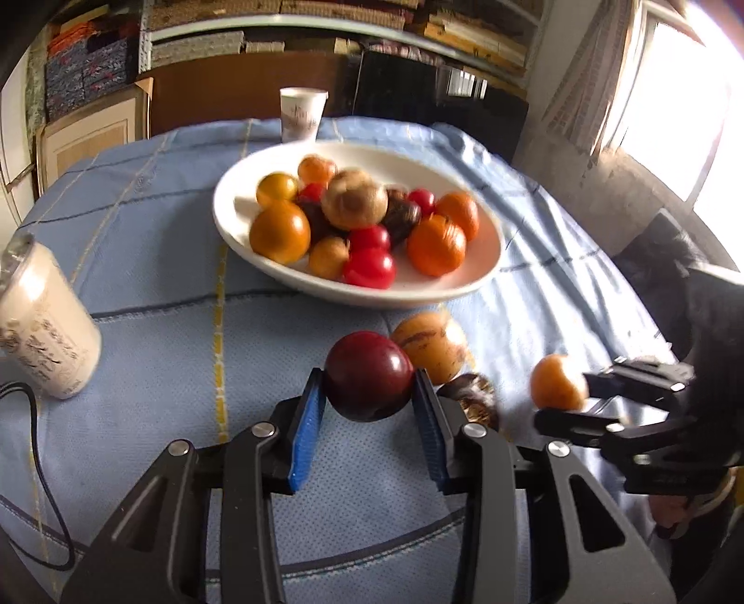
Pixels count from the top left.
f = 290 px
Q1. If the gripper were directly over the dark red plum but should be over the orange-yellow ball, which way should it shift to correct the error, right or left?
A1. right

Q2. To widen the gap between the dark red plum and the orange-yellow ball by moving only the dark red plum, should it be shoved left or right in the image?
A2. left

